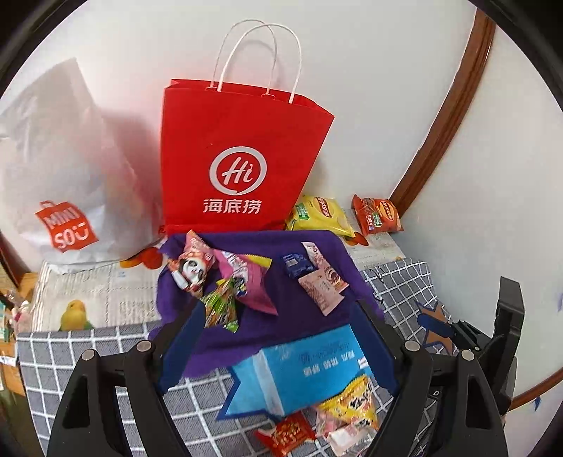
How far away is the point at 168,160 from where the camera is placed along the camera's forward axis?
245 mm

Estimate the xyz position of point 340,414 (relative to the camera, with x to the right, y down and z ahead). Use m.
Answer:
(0.076, 0.208, 0.195)

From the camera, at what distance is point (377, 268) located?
460mm

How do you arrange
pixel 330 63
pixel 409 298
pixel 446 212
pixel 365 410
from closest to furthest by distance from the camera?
pixel 365 410 < pixel 330 63 < pixel 409 298 < pixel 446 212

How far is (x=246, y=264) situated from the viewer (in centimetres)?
28.8

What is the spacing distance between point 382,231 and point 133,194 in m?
0.636

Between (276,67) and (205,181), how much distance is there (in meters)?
0.229

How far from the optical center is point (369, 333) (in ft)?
0.279

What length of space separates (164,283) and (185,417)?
186mm

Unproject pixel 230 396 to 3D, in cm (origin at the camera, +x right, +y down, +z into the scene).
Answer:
(-6.0, 19.3, 22.2)

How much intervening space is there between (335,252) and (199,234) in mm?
268

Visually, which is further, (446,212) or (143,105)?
(446,212)

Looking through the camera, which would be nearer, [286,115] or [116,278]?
[286,115]

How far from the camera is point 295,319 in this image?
326mm

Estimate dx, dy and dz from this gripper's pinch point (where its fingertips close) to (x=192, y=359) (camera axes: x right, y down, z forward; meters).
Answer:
(-0.099, 0.099, 0.082)

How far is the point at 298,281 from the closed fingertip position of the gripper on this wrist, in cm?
25.0

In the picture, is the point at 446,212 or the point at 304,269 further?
the point at 446,212

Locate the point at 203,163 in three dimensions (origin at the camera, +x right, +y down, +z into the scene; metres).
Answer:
(-0.100, -0.110, 0.270)

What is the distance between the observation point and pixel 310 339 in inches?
9.96

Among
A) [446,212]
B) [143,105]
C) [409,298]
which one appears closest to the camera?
[143,105]

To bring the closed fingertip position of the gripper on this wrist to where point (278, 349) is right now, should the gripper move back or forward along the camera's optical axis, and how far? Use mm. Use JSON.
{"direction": "forward", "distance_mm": 104}

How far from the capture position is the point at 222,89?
0.265 metres

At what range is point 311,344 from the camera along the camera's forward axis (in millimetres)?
247

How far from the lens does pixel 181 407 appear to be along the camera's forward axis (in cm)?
19.1

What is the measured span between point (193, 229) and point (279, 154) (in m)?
0.188

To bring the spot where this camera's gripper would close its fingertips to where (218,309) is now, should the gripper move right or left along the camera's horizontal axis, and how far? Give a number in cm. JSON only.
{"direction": "left", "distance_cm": 6.9}

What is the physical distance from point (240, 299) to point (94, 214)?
23.3cm
